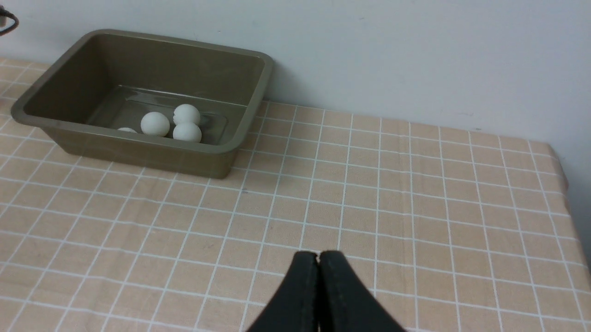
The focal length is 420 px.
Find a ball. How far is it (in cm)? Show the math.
Location: (154, 121)
Edges: (141, 122), (169, 125)
Apparent span = √((169 - 141)² + (125 - 122)²) = 28 px
Physical span ≈ 4.0 cm
Depth = focal length × physical span / apparent span = 420 × 4.0 / 28 = 60.0 cm
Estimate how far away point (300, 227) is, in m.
0.545
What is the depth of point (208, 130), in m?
0.656
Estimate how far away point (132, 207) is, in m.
0.552
